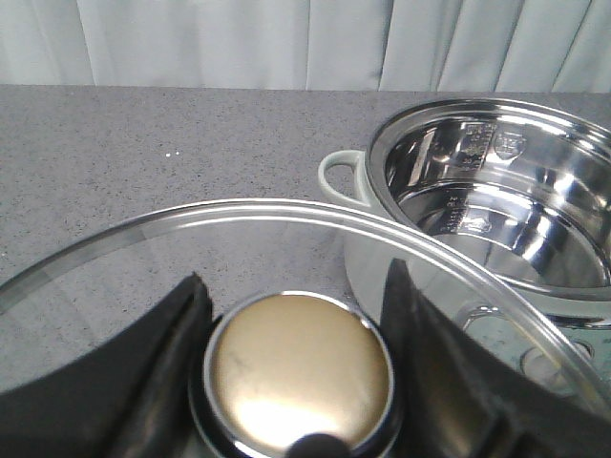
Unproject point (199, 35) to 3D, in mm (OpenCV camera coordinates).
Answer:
(-153, -246, 673)

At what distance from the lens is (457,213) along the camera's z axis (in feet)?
1.53

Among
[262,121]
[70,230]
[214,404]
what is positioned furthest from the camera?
[262,121]

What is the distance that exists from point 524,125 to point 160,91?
1.700ft

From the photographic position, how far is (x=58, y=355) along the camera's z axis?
34.9 centimetres

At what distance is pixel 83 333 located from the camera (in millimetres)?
373

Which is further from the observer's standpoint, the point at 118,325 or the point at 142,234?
the point at 118,325

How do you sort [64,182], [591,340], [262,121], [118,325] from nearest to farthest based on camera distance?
[591,340], [118,325], [64,182], [262,121]

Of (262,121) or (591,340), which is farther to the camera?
(262,121)

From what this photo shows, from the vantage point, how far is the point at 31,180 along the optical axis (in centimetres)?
53.9

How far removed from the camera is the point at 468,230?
46.8 centimetres

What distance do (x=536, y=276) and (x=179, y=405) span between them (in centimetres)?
41.4

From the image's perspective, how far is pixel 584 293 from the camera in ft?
0.87

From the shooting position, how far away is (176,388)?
9.1 cm

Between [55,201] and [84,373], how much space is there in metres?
0.50

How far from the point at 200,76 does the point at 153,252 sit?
37.5cm

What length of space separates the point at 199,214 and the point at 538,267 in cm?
35.8

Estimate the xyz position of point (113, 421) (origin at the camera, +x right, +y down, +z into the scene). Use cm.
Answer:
(-2.7, 3.0, 6.6)

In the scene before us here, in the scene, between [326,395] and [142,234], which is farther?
[142,234]

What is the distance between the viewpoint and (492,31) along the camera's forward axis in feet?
2.27

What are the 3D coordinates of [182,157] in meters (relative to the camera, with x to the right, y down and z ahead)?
(-0.155, -0.063, 0.587)

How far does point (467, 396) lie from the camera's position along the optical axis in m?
0.08

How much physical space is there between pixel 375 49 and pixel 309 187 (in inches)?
10.60
